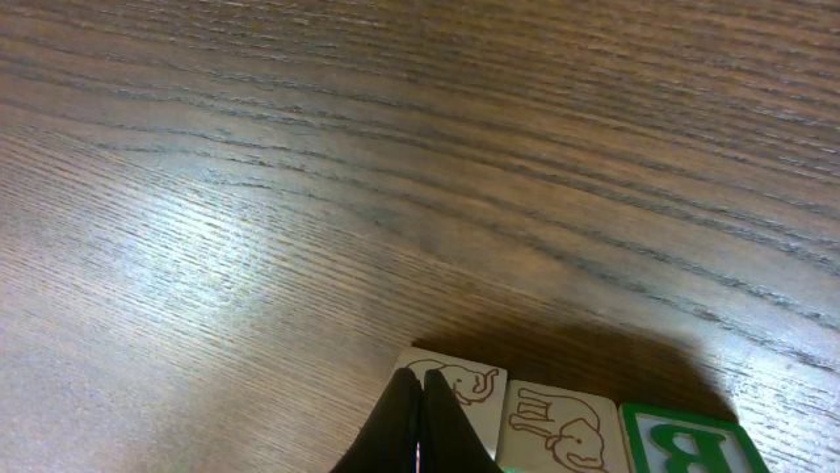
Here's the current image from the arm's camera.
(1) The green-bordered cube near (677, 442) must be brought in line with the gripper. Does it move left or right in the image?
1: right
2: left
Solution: 2
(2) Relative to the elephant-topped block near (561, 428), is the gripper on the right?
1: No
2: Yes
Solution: 1
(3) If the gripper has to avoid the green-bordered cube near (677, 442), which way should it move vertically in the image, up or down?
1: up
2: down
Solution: 1
